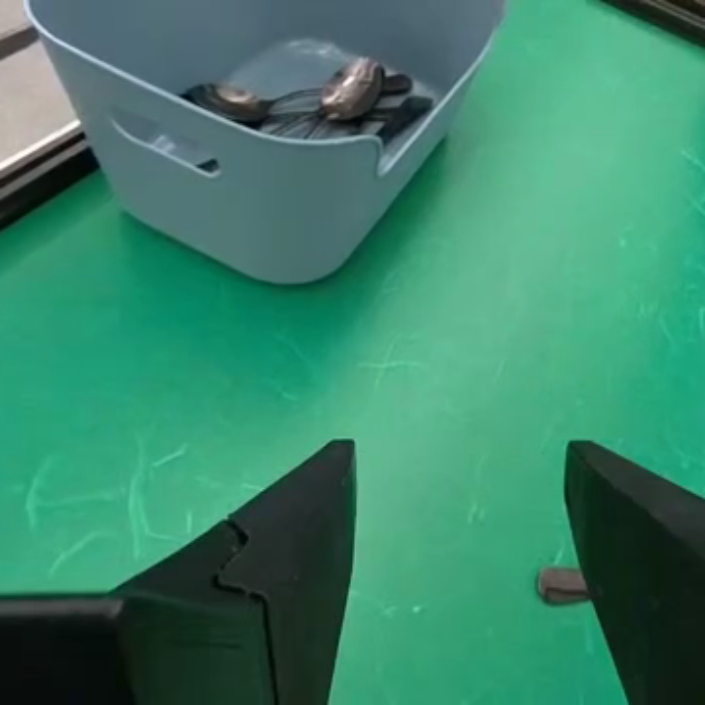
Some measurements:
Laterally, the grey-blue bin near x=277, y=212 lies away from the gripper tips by 7.2 centimeters left.
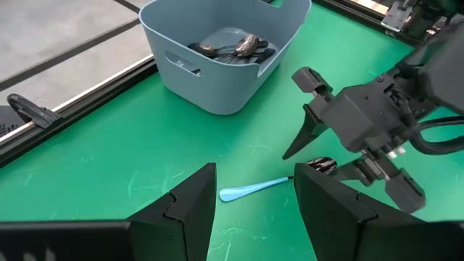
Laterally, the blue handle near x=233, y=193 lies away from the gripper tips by 1.2 centimeters left.
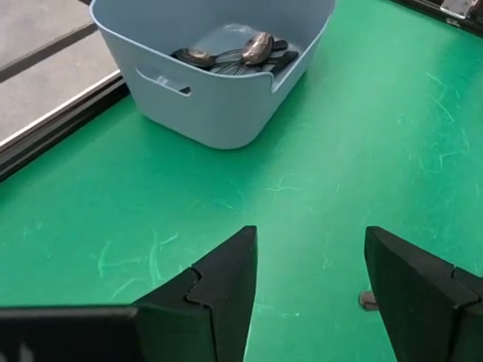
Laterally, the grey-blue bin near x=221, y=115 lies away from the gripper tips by 6.8 centimeters left.
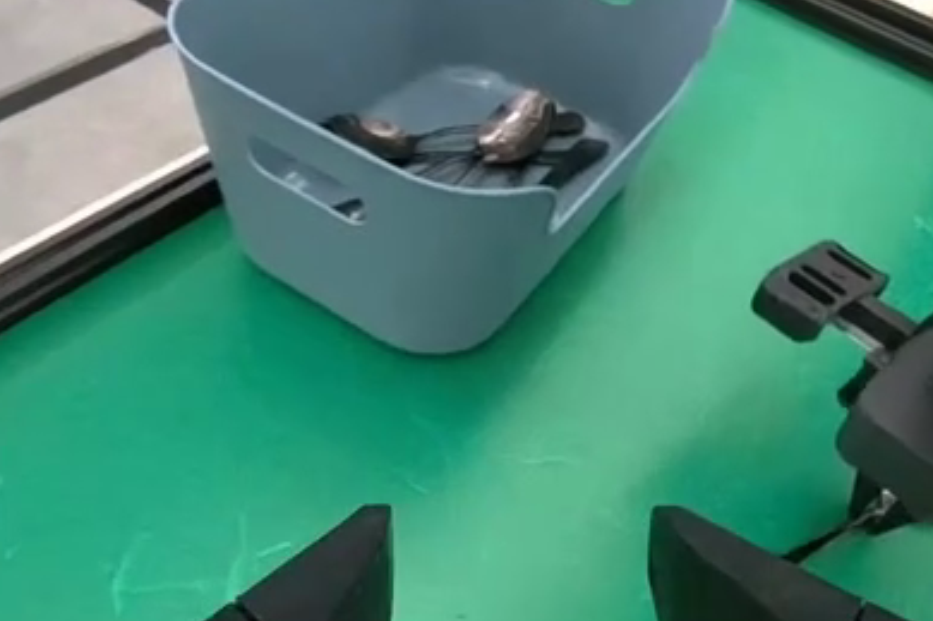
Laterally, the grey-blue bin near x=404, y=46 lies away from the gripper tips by 4.1 centimeters left.
